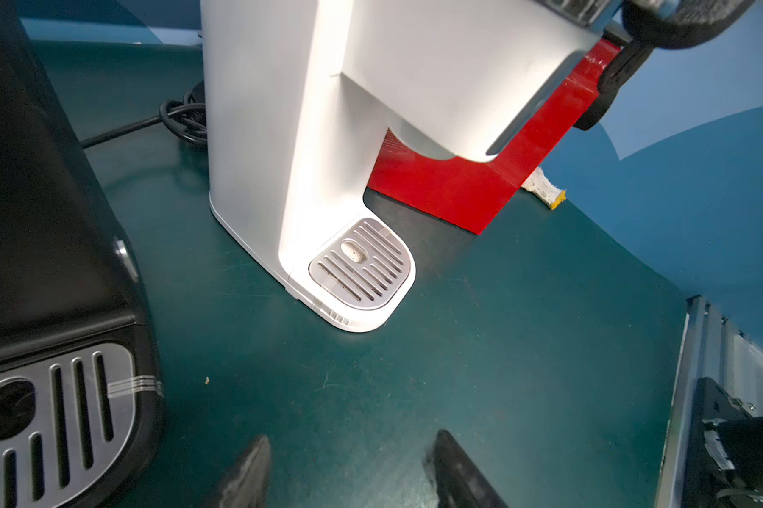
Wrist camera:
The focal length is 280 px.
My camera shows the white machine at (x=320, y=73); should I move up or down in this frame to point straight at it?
up
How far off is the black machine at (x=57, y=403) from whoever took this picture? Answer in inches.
about 5.7 inches
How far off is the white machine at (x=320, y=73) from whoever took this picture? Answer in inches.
about 5.4 inches
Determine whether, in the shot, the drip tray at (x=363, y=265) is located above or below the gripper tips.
above
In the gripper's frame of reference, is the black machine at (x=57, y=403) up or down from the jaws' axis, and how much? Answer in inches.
down by 1.5 inches
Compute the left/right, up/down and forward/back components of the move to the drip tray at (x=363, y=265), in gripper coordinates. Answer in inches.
right by 0.4 inches; down by 1.0 inches; forward by 6.0 inches
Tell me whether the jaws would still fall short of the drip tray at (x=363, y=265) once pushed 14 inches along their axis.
no
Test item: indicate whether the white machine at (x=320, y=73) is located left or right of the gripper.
left
